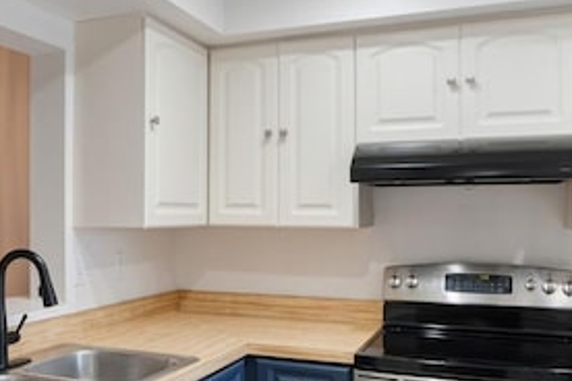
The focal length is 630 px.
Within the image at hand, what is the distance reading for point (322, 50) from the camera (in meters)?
2.68

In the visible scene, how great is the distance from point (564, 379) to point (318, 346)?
2.54 feet

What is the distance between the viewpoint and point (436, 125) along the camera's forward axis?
8.31ft

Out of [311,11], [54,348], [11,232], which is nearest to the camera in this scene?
[54,348]

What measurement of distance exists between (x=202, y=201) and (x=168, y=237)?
47cm

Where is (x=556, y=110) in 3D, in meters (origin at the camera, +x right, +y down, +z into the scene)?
(0.96, -0.29, 2.43)

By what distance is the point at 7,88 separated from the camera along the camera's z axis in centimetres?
349

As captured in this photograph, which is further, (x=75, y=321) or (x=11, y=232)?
(x=11, y=232)

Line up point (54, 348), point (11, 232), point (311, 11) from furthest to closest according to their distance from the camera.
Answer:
point (11, 232) > point (311, 11) > point (54, 348)

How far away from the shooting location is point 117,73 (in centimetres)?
234

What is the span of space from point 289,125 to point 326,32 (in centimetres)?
41

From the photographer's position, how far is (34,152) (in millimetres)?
2392

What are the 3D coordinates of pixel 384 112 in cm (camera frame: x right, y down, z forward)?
(38, -31, 259)

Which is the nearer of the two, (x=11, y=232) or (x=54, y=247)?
(x=54, y=247)

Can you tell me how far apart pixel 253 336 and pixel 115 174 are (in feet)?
2.71

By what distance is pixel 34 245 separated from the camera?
7.82 feet

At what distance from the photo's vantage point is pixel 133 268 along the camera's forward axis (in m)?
2.75

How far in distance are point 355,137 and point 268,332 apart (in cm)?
87

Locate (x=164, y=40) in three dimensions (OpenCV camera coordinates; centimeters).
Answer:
(-49, -59, 245)

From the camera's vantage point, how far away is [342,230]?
2904mm

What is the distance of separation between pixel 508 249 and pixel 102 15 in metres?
1.88

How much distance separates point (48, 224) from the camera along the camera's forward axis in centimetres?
236

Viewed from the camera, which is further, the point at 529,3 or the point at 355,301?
the point at 355,301
